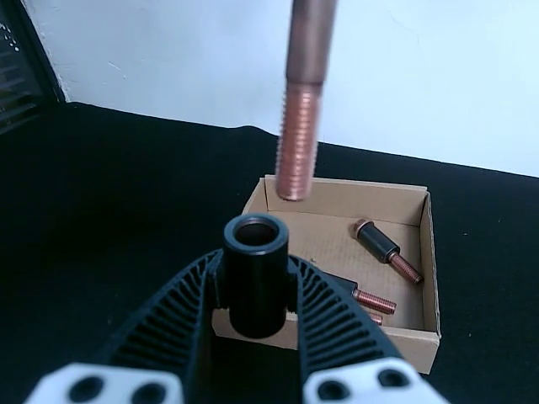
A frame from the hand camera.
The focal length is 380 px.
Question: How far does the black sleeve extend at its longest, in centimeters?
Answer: 4.2 cm

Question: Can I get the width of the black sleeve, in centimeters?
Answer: 2.0 cm

